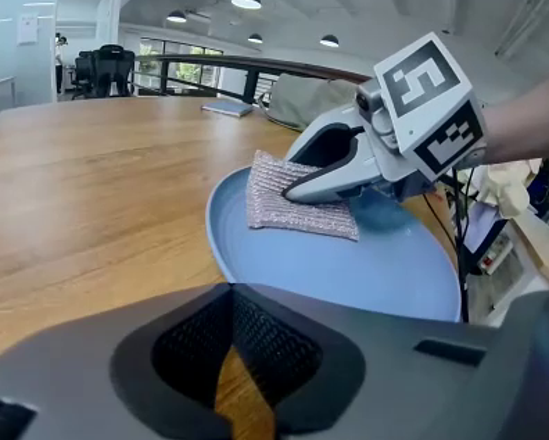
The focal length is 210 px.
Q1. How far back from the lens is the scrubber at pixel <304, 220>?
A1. Depth: 21.6cm.

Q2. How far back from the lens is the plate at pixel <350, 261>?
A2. Depth: 19.0cm.

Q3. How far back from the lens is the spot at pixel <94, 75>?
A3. Depth: 135.0cm.

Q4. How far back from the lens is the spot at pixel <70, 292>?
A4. Depth: 10.1cm.

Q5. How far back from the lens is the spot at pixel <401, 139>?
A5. Depth: 13.2cm.

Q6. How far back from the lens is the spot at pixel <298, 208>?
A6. Depth: 22.1cm.

